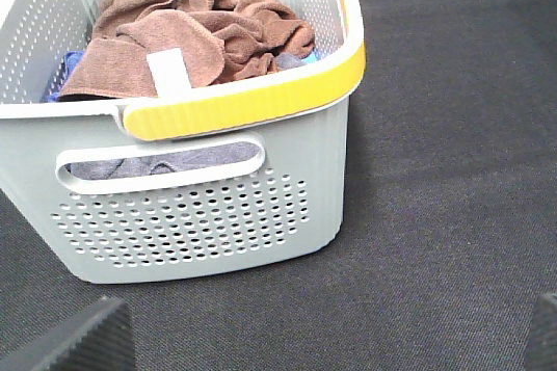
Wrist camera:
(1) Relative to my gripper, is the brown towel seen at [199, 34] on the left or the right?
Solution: Left
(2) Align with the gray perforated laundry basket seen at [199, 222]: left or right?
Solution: Left
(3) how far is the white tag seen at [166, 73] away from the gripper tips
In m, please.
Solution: 0.338 m
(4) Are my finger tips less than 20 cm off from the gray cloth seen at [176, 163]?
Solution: Nope
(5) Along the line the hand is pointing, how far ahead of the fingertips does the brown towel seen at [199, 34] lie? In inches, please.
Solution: 13.8 in
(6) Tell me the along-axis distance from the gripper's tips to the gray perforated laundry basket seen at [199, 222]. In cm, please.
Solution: 23.4 cm
